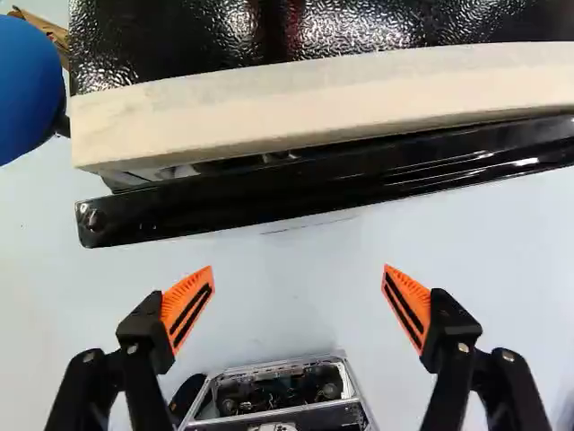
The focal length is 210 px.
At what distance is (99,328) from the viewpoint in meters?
0.901

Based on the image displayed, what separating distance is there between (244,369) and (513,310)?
119.3 centimetres

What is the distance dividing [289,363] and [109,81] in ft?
3.232

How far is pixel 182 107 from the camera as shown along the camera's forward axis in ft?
0.461

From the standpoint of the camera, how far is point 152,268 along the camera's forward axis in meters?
0.914

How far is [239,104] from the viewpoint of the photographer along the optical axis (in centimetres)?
14.1

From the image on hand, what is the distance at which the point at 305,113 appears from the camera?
0.142m

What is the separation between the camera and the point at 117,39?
14.7 centimetres

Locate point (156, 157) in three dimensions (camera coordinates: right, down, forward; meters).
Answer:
(-0.094, -0.046, 0.145)

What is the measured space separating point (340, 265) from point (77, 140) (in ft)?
2.913

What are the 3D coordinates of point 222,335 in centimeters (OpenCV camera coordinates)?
(-30.6, 46.8, 90.7)

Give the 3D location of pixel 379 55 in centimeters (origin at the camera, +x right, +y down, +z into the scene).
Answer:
(5.9, -11.7, 14.6)

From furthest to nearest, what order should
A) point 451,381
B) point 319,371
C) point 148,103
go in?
point 319,371
point 148,103
point 451,381

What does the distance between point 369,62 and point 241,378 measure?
102.6cm

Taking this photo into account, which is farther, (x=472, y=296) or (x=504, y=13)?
(x=472, y=296)

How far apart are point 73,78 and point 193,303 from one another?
0.590 feet

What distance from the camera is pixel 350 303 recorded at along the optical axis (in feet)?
3.021

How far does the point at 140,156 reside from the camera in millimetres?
141

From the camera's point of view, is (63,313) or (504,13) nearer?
(504,13)

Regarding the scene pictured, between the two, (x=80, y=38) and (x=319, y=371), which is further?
(x=319, y=371)

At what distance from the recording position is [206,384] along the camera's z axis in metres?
0.803

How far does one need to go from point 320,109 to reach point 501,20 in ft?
0.518

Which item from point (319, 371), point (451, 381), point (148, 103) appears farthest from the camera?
point (319, 371)
